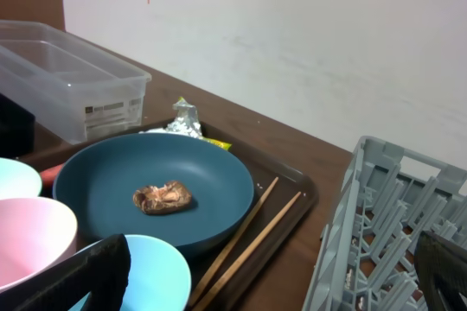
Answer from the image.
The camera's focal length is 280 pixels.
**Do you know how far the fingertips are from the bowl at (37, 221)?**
196 millimeters from the fingertips.

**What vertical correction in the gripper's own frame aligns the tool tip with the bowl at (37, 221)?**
It's 54 millimeters down.

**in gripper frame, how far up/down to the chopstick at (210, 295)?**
It's 149 millimeters down in the gripper's frame.

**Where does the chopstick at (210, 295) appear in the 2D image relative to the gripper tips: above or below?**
In the 2D image, the chopstick at (210, 295) is below the gripper tips.

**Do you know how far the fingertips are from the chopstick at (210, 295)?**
190 millimeters from the fingertips.

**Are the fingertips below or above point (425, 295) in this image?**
In the image, the fingertips are above point (425, 295).

